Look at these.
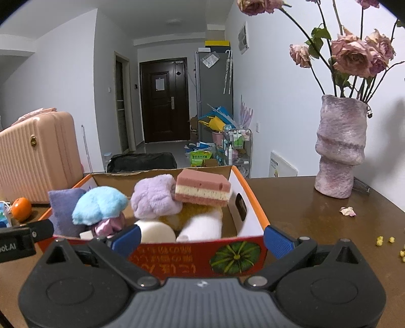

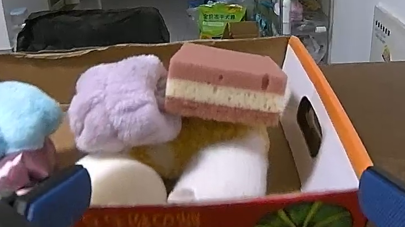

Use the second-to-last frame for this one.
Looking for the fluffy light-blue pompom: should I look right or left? left
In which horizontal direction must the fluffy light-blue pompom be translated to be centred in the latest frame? right
